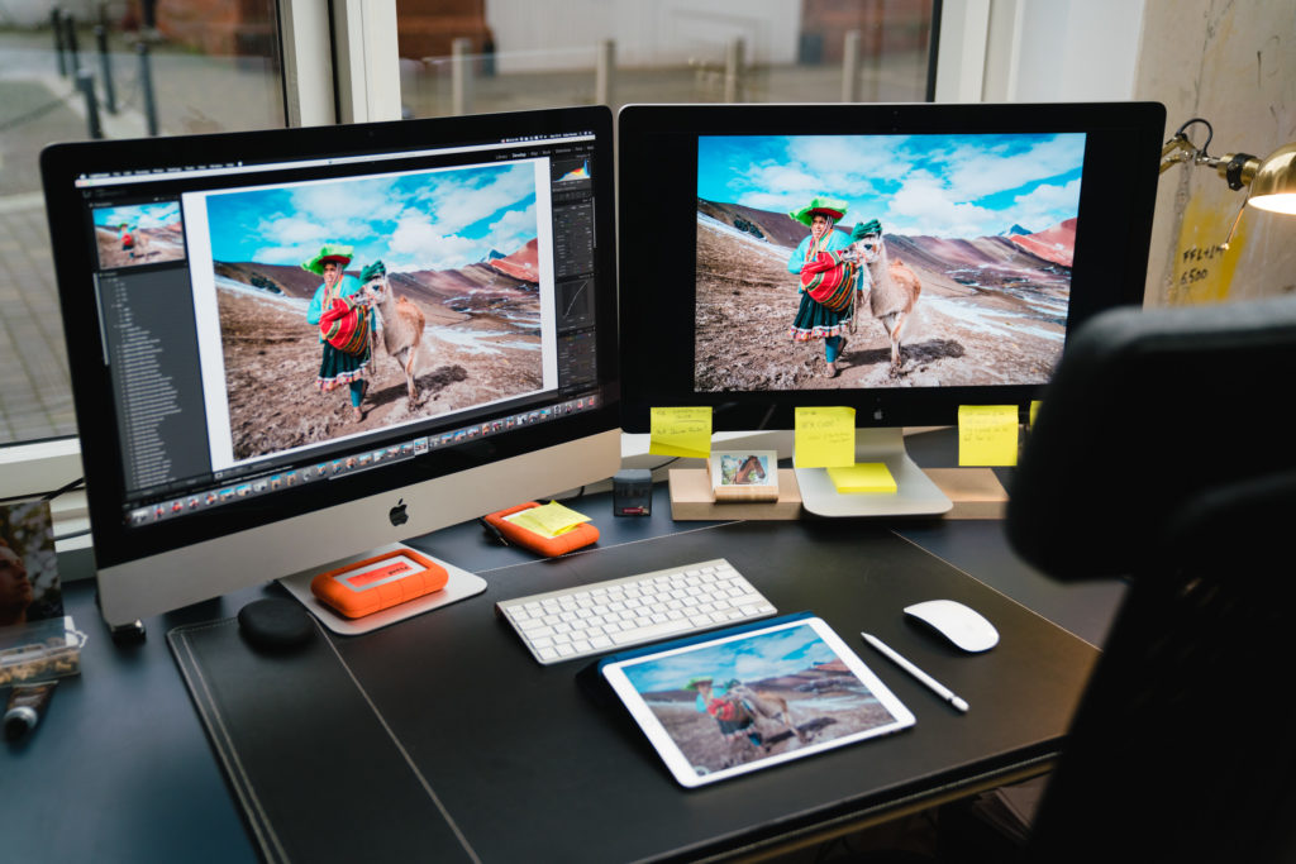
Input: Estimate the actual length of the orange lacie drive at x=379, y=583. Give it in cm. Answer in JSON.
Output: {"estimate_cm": 14}
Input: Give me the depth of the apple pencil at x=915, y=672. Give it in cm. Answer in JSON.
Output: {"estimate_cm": 170}
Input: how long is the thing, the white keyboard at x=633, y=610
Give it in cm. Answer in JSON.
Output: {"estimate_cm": 26}
